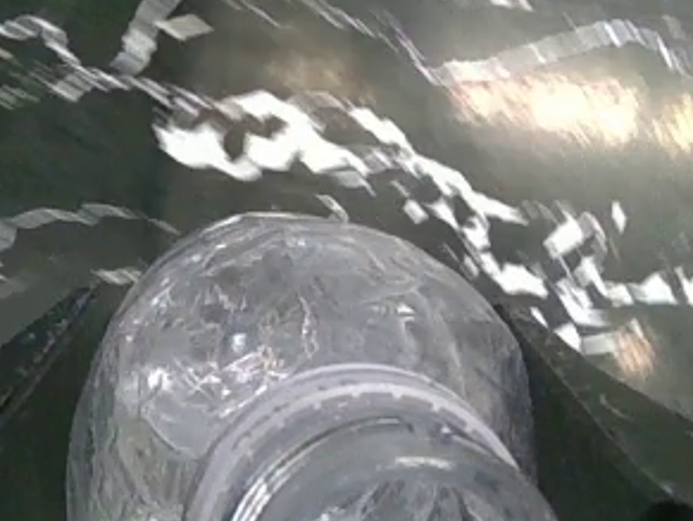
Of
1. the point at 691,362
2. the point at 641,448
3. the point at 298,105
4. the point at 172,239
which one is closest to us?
the point at 641,448

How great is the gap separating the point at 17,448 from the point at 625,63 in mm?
211

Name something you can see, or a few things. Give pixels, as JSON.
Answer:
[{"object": "clear ribbed bottle", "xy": [317, 434]}]

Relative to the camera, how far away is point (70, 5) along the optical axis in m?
0.245

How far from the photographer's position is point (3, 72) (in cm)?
25.3

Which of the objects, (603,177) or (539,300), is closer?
(603,177)

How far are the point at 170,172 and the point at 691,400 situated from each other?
7.53 inches

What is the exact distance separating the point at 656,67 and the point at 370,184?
8.8 centimetres

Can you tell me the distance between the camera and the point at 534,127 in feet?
0.880

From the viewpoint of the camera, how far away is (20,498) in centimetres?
9.8

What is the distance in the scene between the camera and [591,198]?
281 mm

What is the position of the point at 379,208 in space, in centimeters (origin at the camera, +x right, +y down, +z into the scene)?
(1.0, -1.6, 28.0)

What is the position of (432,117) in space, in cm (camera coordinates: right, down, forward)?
(2.5, -4.1, 26.6)

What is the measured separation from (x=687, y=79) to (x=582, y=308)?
80mm

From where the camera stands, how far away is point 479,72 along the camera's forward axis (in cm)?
25.9

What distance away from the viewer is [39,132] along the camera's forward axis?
10.36 inches

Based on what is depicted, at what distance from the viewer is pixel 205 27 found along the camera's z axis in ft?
0.818

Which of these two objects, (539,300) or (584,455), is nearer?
(584,455)
